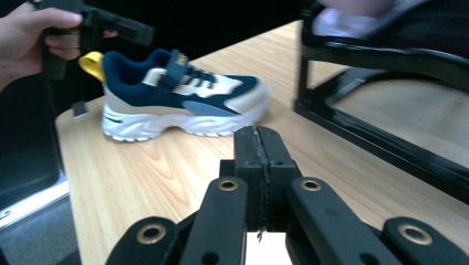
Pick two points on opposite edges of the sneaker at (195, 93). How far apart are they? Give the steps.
Actual size ≈ 20.0 cm
Endpoints: (106, 97), (269, 90)
Apparent size = √((269 − 106)² + (97 − 90)²) = 163 px
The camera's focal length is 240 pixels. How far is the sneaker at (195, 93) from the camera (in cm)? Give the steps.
Distance from the camera = focal length × actual size / apparent size = 240 × 20.0 / 163 = 29.4 cm
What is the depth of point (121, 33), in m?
0.297
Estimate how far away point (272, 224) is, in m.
0.078
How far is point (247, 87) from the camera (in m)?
0.297
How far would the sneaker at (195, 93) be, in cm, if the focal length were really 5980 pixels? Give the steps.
Distance from the camera = focal length × actual size / apparent size = 5980 × 20.0 / 163 = 733.7 cm
